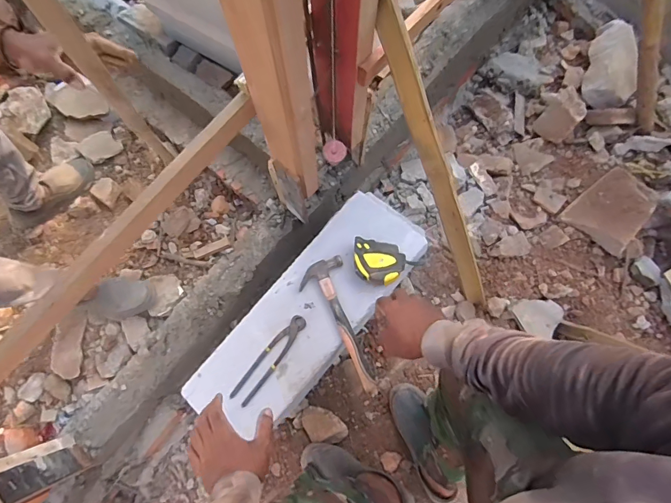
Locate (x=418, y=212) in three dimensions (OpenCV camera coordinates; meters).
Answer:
(0.248, -0.119, 1.300)

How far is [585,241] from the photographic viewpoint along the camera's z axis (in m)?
1.31

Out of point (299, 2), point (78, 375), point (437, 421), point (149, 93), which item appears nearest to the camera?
point (299, 2)

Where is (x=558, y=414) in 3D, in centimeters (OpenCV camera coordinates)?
(22.5, 16.6, 44.8)

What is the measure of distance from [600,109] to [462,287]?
737 mm

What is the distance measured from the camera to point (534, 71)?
1461 millimetres

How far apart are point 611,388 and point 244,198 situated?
114.2 centimetres

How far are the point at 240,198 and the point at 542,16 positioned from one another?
4.177 feet

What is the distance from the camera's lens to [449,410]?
2.354 ft

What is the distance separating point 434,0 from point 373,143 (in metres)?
0.46

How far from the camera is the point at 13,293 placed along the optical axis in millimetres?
975

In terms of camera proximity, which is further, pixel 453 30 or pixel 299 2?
pixel 453 30

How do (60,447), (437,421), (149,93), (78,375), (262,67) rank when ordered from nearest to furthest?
(262,67)
(437,421)
(60,447)
(78,375)
(149,93)

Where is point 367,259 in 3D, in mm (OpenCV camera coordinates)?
(63, 16, 882)

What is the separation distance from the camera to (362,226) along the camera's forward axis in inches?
37.30

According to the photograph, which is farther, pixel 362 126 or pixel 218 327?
pixel 218 327

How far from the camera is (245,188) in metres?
1.35

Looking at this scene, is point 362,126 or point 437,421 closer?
point 437,421

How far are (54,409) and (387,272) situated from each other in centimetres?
109.6

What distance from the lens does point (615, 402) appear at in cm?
39.7

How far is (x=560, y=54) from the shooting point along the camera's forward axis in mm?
1518

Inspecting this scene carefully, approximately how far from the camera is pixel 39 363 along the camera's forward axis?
1.23 meters

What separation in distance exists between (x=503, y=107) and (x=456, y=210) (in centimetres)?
64.7
